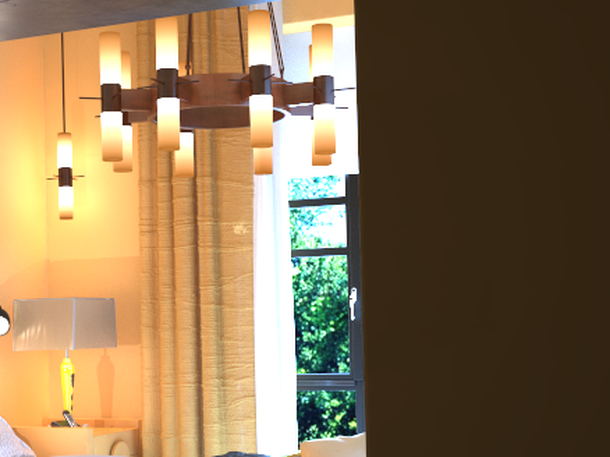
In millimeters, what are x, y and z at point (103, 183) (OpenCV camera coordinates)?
(-1262, -285, 7697)

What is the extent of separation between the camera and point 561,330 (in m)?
1.89

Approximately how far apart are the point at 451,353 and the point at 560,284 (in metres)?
0.20

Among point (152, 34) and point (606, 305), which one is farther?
point (152, 34)

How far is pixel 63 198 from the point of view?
7.52 m

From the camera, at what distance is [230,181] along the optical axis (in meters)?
7.20

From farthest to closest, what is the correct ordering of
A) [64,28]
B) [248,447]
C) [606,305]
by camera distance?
[248,447]
[64,28]
[606,305]

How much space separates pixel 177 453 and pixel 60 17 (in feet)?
13.9

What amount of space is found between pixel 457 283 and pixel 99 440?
5.33 metres

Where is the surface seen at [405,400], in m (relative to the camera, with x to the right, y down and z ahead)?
(0.16, 0.27, 1.96)

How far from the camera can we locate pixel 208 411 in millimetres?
7098

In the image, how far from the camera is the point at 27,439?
6.98 m

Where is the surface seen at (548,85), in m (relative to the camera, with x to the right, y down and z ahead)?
(0.36, -0.21, 1.92)

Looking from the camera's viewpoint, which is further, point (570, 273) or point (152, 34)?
point (152, 34)

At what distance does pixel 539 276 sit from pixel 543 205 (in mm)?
107

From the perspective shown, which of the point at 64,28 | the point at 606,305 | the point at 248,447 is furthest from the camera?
the point at 248,447

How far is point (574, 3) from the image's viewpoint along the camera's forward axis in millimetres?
1912

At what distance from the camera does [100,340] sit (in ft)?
23.6

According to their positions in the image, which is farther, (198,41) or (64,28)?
(198,41)

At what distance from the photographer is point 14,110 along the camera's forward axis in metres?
7.58

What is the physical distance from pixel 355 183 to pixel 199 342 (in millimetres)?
1310

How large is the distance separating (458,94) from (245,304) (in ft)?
17.2

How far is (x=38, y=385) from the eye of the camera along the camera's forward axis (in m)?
7.64
